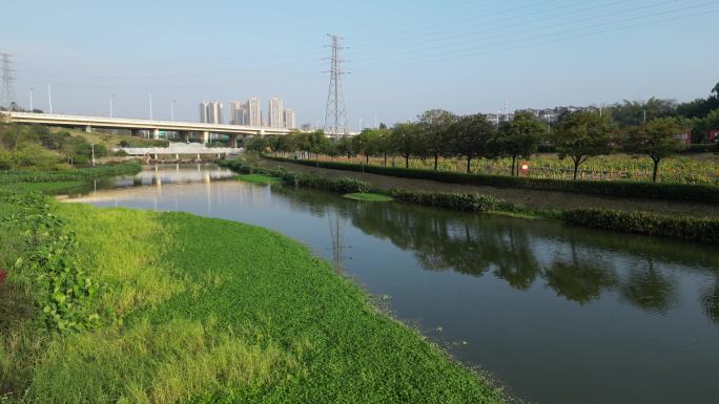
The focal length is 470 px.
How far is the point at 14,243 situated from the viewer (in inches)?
391

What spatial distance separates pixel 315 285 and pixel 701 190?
1686 cm

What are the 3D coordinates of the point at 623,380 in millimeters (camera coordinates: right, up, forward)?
(4248, -2871, 7539)

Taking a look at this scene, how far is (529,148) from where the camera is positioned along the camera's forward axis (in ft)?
92.3

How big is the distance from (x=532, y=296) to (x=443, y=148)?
22954 millimetres

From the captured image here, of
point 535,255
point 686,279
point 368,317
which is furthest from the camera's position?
point 535,255

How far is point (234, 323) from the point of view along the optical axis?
8.55 meters

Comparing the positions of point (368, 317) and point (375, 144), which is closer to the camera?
point (368, 317)

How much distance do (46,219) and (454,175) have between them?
2352 centimetres

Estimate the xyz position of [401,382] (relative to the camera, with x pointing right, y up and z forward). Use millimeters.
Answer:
(586, -2553, 6625)

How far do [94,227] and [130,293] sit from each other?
366 inches

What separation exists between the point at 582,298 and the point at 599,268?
3.13 m

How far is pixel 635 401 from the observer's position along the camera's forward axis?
6902 mm

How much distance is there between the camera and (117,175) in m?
57.4

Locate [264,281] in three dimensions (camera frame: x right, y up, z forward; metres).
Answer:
(-2.31, -1.94, 11.41)

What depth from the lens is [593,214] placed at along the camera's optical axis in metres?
20.3

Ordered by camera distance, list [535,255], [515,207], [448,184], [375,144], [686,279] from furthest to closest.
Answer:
[375,144]
[448,184]
[515,207]
[535,255]
[686,279]

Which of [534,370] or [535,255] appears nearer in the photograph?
[534,370]

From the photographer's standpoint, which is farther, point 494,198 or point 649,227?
point 494,198

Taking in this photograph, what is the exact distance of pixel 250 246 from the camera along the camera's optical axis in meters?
15.7

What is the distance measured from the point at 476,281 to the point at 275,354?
7543 mm

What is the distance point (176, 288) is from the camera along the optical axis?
1045 cm

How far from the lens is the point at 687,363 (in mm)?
8125
